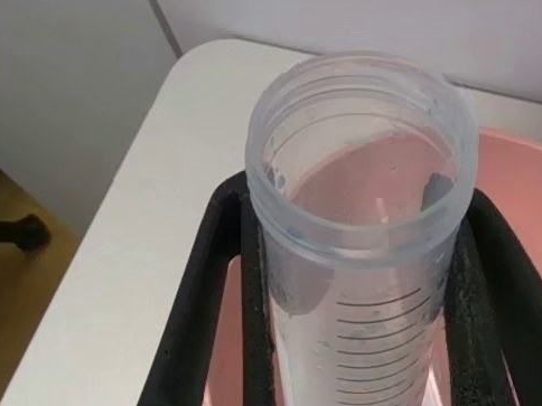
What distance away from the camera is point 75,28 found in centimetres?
44.2

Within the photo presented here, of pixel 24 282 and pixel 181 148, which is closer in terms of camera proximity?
pixel 181 148

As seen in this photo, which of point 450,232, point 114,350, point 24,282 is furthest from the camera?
point 24,282

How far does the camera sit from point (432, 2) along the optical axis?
29.2cm

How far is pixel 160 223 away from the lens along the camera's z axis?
0.341 m

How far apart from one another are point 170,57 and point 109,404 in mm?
205

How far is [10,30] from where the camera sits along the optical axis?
49.0 centimetres

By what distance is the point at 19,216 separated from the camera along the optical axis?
128.9 centimetres

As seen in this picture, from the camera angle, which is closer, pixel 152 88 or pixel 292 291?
pixel 292 291

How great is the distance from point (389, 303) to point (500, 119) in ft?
0.776

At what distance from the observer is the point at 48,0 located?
421mm

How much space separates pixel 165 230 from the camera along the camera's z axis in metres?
0.338

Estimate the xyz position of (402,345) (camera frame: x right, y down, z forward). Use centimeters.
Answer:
(2.2, 2.4, 12.2)

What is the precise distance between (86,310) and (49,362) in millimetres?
28

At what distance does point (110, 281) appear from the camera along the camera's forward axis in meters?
0.334

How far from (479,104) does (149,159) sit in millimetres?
159

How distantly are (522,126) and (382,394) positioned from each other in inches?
8.73

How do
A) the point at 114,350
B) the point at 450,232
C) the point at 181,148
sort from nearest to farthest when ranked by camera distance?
the point at 450,232 → the point at 114,350 → the point at 181,148

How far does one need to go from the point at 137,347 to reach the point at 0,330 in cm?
97.2

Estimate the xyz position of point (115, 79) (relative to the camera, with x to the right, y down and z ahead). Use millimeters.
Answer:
(-104, -82, 491)

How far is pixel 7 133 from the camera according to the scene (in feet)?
2.444

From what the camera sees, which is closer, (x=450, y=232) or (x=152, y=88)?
(x=450, y=232)

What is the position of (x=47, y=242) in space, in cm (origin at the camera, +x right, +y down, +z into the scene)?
(-38.3, 6.8, 124.9)
